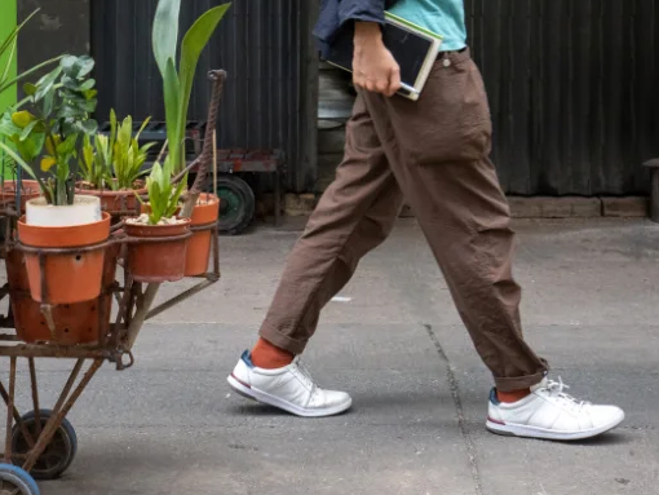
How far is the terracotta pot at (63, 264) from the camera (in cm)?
308.4
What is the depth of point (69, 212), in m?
3.119
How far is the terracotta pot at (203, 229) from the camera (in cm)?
347.5
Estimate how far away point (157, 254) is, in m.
3.270
